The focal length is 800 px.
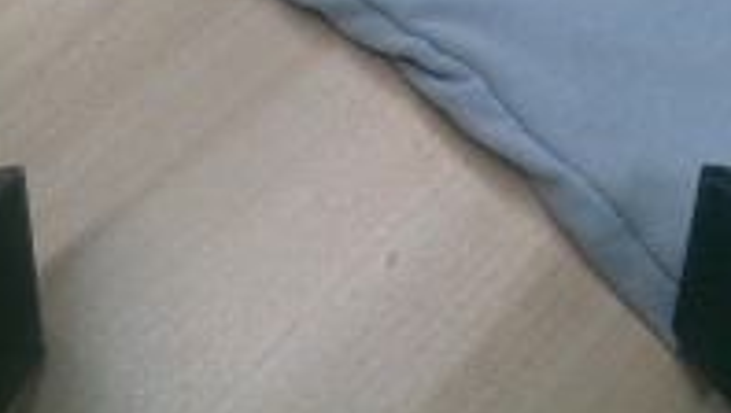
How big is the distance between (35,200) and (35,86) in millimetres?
19

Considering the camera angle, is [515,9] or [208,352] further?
[515,9]

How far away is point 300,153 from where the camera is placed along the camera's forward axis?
0.373 ft

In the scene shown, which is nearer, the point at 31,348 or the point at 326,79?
the point at 31,348

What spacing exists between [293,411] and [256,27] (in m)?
0.06

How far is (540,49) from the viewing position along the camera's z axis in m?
0.12

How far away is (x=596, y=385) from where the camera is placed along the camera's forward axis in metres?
0.10

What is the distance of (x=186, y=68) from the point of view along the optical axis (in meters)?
0.12

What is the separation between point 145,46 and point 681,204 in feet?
0.26

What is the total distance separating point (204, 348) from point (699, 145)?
7.4 cm

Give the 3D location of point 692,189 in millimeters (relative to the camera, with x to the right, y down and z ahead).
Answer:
(44, -2, 114)

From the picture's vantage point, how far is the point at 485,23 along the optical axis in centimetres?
12.2

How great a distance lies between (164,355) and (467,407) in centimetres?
3.8

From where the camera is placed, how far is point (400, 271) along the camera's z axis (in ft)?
0.35

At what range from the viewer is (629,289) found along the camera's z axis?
0.11 meters

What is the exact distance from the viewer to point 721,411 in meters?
0.10

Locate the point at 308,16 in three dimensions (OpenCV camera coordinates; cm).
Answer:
(-0.9, -3.0, 12.4)

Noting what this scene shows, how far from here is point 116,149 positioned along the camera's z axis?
0.11 meters

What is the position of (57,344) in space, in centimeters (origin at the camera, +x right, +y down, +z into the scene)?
(-3.9, 1.7, 9.8)
